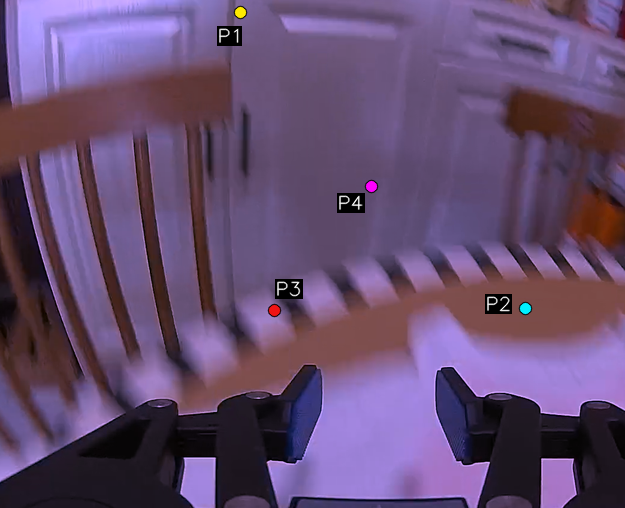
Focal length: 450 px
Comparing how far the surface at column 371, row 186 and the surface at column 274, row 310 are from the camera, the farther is the surface at column 371, row 186.
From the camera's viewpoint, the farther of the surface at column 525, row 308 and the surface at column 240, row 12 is the surface at column 240, row 12.
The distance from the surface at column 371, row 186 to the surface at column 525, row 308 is 70.3 centimeters.
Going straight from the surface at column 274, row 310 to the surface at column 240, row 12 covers 64.6 centimeters.
